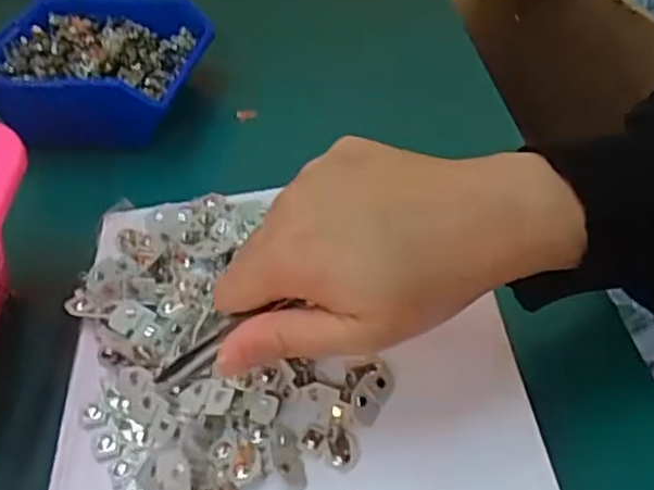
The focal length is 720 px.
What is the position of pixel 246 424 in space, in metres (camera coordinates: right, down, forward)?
(-0.034, 0.077, 0.324)

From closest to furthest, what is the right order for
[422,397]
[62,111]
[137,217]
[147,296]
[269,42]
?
[422,397], [147,296], [137,217], [62,111], [269,42]

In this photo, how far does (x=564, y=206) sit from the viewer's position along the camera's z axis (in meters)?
0.270

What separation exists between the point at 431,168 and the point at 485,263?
47 mm

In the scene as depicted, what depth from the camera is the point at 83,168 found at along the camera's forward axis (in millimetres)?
541

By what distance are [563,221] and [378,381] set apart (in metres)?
0.112

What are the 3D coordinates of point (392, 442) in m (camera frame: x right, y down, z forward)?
(0.028, 0.084, 0.314)

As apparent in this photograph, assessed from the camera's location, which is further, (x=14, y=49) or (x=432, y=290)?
(x=14, y=49)

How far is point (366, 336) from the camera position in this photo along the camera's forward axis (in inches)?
10.98

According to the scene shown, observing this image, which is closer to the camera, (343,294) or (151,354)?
(343,294)

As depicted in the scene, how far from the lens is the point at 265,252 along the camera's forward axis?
0.928ft

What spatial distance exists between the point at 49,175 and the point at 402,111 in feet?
1.290

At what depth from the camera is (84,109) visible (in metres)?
0.482

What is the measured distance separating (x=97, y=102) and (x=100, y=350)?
187 mm

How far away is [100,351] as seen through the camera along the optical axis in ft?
1.168

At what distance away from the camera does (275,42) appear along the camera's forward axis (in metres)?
0.719

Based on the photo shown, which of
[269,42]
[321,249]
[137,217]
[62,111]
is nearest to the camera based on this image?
[321,249]

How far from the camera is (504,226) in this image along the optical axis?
0.874 feet

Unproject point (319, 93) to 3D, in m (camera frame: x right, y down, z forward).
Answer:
(-0.007, -0.158, 0.751)

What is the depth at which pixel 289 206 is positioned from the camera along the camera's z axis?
0.282m

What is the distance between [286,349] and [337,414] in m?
0.055

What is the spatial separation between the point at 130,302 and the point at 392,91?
47.5 cm

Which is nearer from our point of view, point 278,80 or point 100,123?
point 100,123
